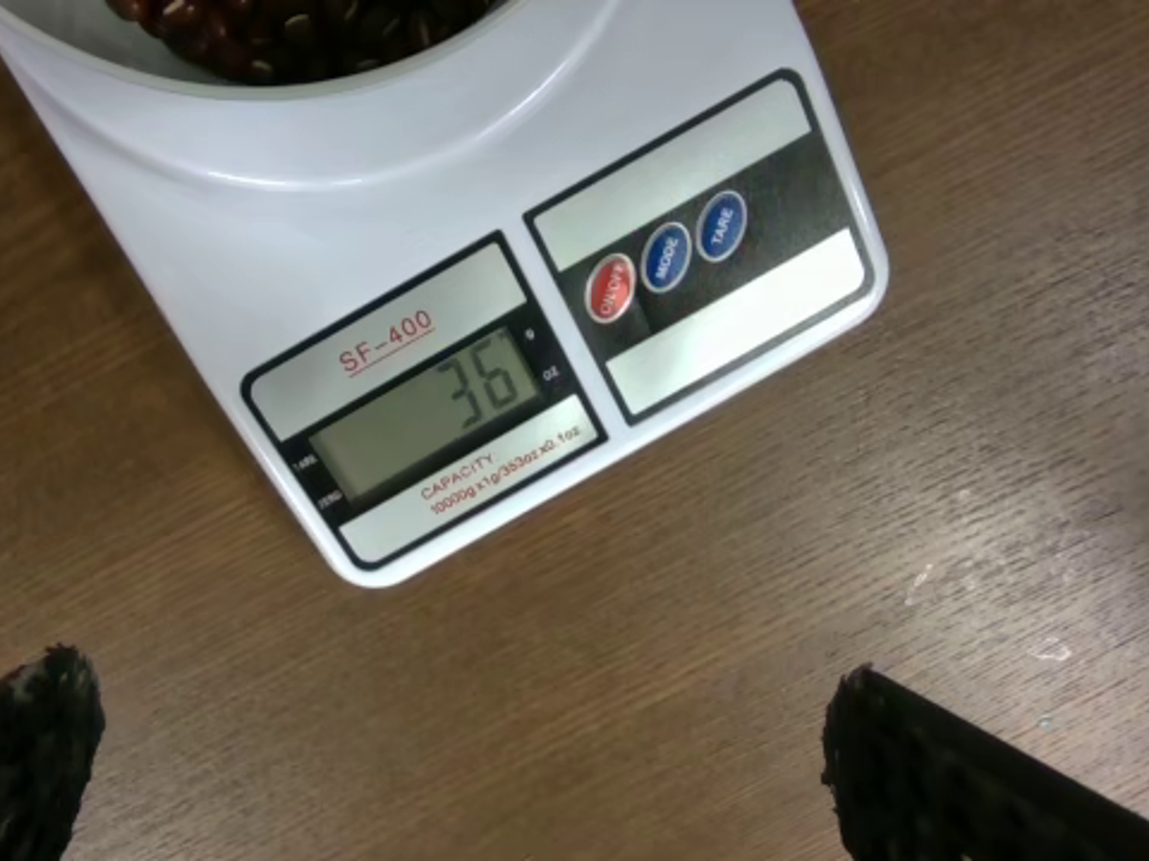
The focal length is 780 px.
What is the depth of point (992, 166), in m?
0.197
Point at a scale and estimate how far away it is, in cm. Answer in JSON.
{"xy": [494, 247], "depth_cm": 17.2}
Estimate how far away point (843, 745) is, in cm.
9.7
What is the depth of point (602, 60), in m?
0.164
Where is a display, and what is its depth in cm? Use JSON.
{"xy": [472, 386], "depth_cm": 18.0}
